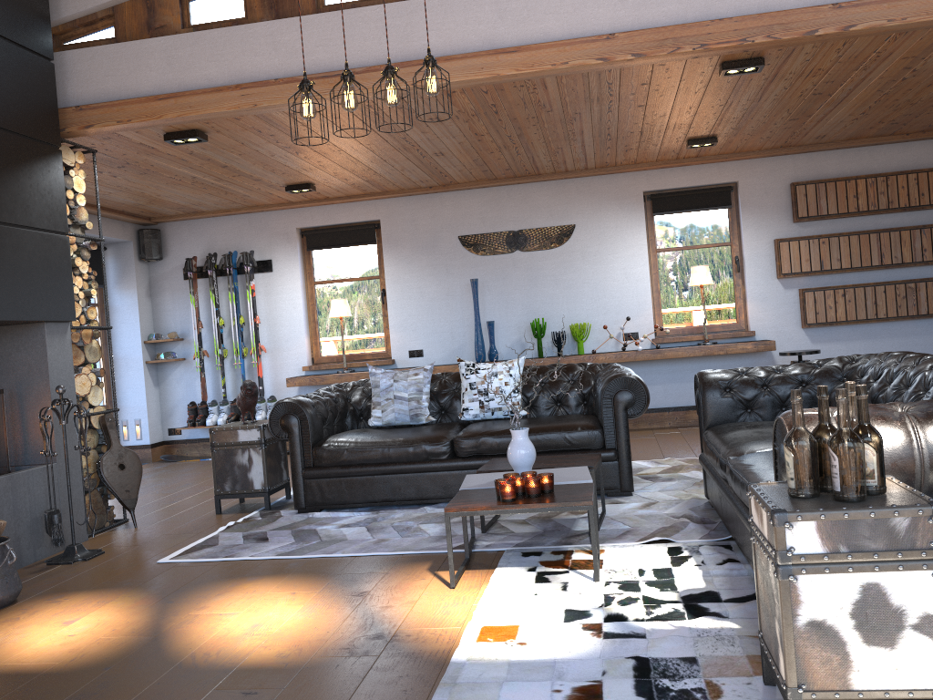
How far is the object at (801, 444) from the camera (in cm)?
215.5
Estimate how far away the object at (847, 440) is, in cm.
207.7
